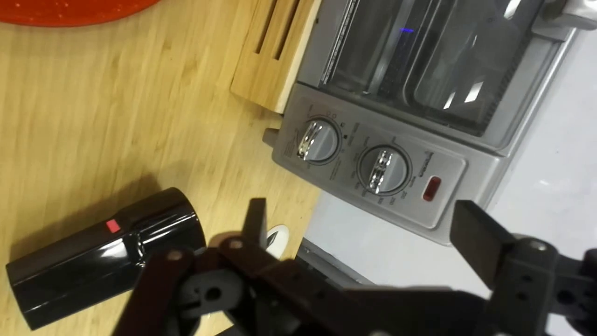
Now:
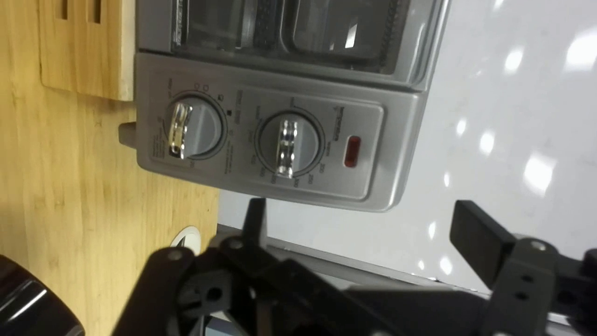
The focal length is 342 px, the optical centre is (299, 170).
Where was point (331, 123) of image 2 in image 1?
[420, 163]
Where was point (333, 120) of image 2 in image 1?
[422, 160]
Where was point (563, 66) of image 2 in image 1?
out of view
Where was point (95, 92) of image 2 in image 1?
[261, 103]
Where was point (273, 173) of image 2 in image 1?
[364, 188]
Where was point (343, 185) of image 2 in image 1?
[417, 213]
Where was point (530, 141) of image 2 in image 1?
out of view
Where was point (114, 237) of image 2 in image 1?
[232, 209]
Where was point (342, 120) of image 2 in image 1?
[429, 162]
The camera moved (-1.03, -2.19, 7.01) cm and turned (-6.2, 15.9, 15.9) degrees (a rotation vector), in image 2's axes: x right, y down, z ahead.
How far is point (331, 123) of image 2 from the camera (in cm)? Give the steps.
Match in image 1: (420, 163)
Lens distortion: small
Without the rotation = (420, 163) rotated by (6.2, -15.9, -15.9) degrees = (311, 109)
Parallax in x = 311 - 331 = -20 px
Pixels from centre = 311 - 299 = 12 px
Depth = (focal length * move right - pixels from centre * move ahead) / parallax = (342 * (-1.03) - 12 * 7.01) / (-20) = (-352.26 - 84.12) / (-20) = -436.38 / (-20) = 21.8 cm
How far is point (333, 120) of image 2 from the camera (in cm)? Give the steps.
Match in image 1: (422, 160)
Lens distortion: small
Without the rotation = (422, 160) rotated by (6.2, -15.9, -15.9) degrees = (312, 105)
Parallax in x = 312 - 333 = -21 px
Pixels from centre = 312 - 299 = 13 px
Depth = (focal length * move right - pixels from centre * move ahead) / parallax = (342 * (-1.03) - 13 * 7.01) / (-21) = (-352.26 - 91.13) / (-21) = -443.39 / (-21) = 21.1 cm
